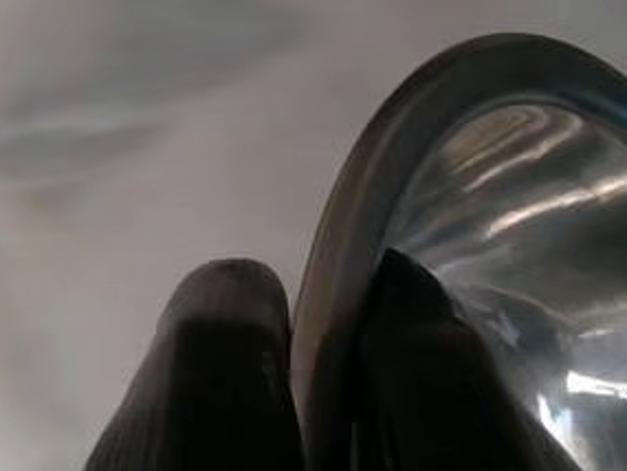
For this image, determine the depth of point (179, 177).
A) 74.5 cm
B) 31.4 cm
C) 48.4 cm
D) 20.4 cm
A
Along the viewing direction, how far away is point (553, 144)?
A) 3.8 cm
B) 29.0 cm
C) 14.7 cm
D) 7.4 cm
C
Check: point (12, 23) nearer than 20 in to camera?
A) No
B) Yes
A
